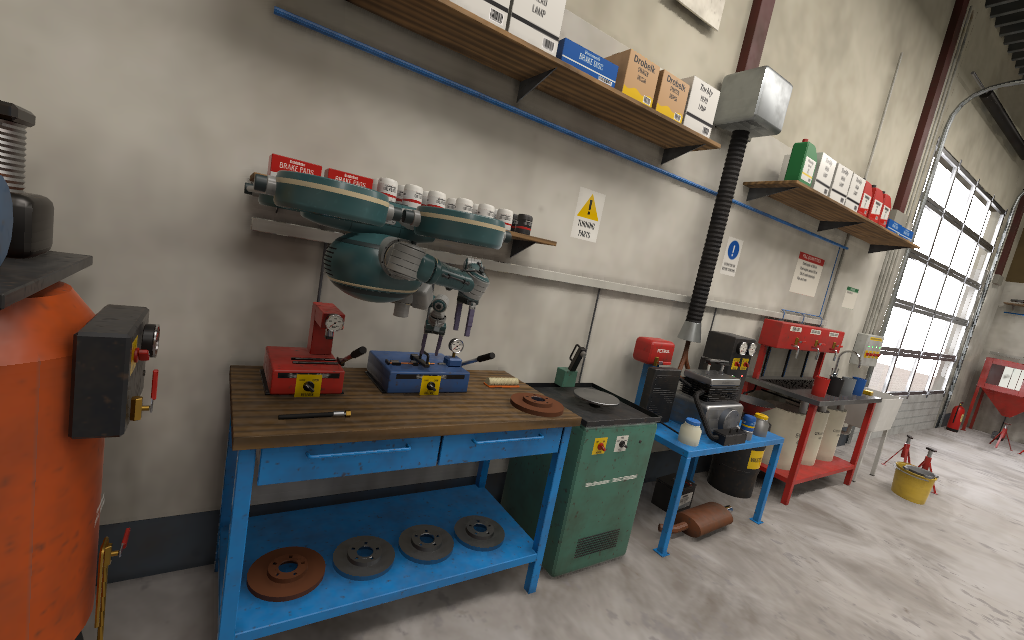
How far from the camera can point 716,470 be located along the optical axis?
3.594m

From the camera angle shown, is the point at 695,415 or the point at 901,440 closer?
the point at 695,415

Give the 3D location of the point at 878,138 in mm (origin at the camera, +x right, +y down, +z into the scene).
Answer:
(3528, -1747, 4291)

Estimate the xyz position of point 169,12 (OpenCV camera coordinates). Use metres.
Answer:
(-1.115, -1.001, 1.451)

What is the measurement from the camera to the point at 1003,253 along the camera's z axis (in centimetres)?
753.5

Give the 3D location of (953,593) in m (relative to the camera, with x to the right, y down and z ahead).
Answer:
(2.722, 1.686, 2.748)

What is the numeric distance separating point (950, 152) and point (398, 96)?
678.6 cm

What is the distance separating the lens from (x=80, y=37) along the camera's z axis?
135.8cm

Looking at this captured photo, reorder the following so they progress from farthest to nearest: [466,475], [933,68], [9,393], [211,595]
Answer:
[933,68], [466,475], [211,595], [9,393]

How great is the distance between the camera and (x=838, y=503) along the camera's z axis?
3759 millimetres

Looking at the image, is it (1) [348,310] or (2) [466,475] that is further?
(2) [466,475]

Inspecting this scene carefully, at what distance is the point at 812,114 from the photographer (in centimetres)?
359.9

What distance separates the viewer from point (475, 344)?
2354mm

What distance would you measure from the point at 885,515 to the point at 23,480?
16.865 ft

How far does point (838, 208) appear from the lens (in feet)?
11.242

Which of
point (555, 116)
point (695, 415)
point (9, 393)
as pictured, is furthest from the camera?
point (695, 415)

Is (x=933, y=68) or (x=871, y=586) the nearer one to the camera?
(x=871, y=586)

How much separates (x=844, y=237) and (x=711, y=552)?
3.410 m

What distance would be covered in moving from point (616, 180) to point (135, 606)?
2.909 m

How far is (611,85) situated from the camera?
207.2 cm

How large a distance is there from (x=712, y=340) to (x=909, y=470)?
2677mm

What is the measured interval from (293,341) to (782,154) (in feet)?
12.076

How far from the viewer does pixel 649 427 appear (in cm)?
233.0
